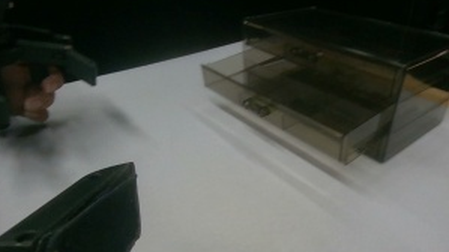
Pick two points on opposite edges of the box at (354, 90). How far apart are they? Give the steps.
Real size: about 28.5 cm
Endpoints: (214, 61), (445, 109)
Apparent size = sqrt((445 - 214)^2 + (109 - 61)^2) = 236 px
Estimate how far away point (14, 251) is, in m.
0.052
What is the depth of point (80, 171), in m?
0.333
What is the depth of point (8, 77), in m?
0.345
